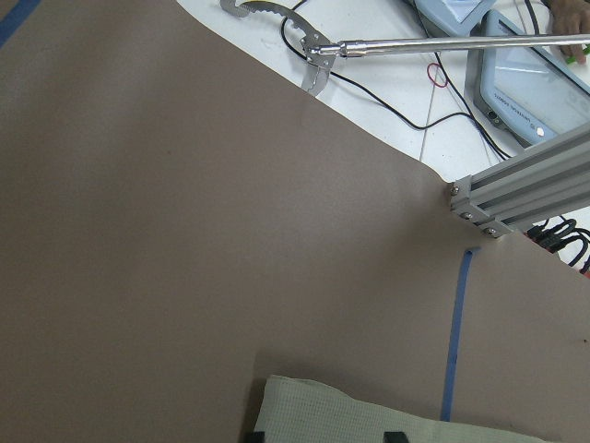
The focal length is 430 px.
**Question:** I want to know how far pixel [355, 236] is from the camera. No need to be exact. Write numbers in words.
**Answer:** Fourteen inches

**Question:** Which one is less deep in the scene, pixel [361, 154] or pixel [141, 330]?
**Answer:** Pixel [141, 330]

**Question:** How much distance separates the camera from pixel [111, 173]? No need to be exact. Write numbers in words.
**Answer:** Eleven inches

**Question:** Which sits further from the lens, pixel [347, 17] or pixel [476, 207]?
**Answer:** Pixel [347, 17]

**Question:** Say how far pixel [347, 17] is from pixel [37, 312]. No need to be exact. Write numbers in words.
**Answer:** Twenty-one inches

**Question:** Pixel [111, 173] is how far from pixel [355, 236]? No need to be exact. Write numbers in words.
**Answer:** Seven inches

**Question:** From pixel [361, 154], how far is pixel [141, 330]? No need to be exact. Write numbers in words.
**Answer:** Nine inches

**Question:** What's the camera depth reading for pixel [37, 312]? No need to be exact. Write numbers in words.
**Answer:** Nine inches

